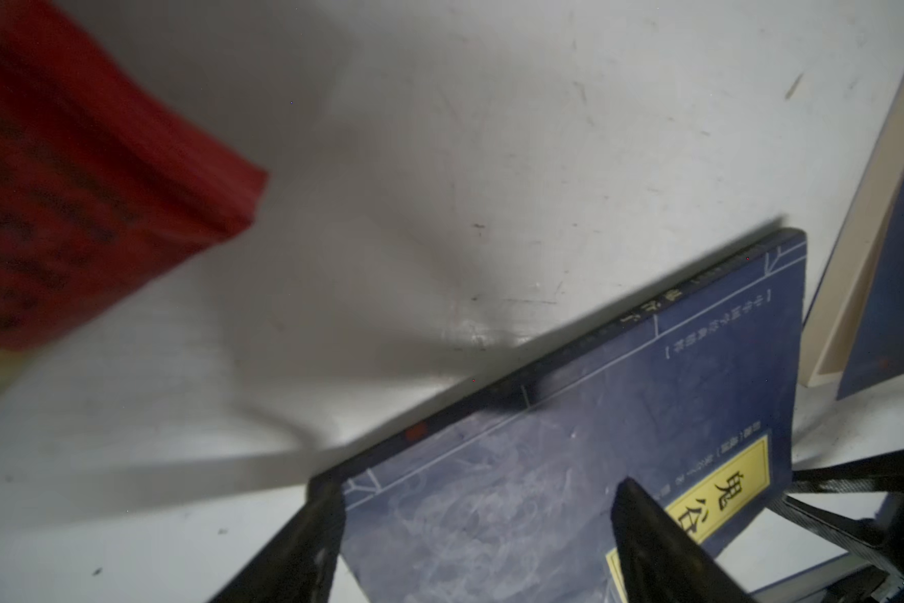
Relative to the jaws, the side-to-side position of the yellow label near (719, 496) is 0.108 m to the right.
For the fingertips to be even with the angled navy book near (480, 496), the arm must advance 0.007 m.
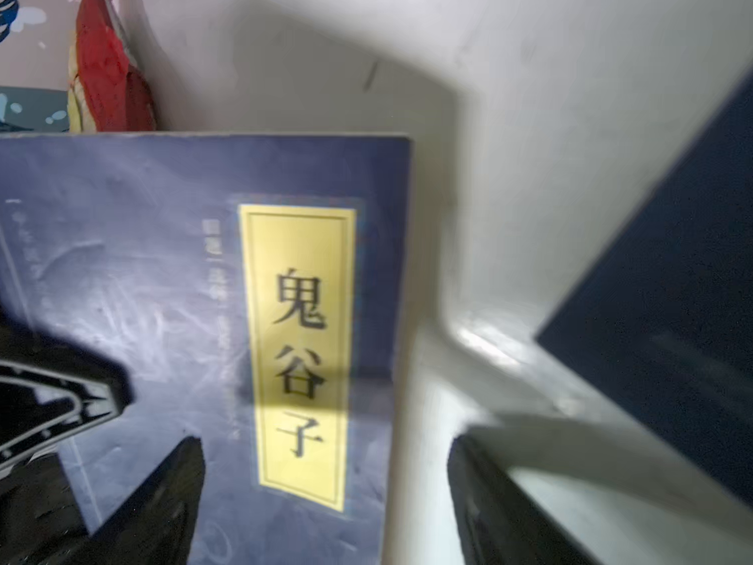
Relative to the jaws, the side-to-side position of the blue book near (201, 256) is 0.034 m to the left.
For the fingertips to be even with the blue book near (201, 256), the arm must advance 0.017 m.
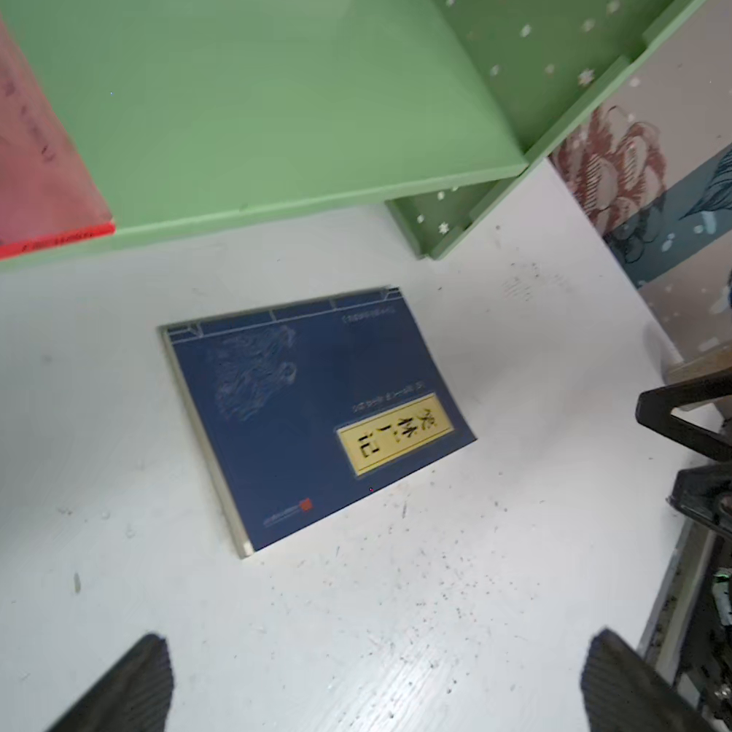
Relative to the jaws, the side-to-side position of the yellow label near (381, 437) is 0.004 m to the right.
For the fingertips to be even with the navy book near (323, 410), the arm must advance 0.211 m.
